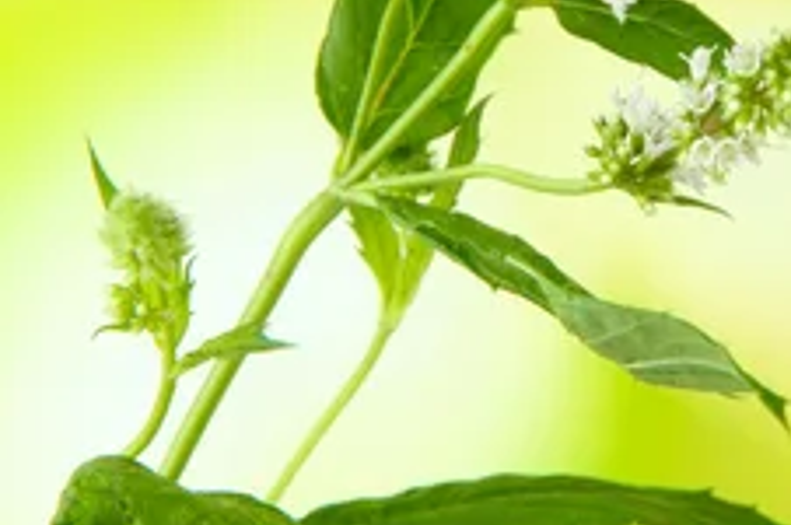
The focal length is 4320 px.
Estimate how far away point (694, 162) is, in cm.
34.6
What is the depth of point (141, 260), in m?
0.345
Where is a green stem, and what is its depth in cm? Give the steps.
Location: (253, 320)
Edge pixels: (166, 474), (327, 194)
Size in pixels = √((327 - 166)² + (474 - 194)²) = 323 px
Real size ≈ 2.6 cm
Depth = focal length · real size / size in pixels = 4320 · 2.6 / 323 = 34.8 cm
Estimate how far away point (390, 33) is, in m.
0.372
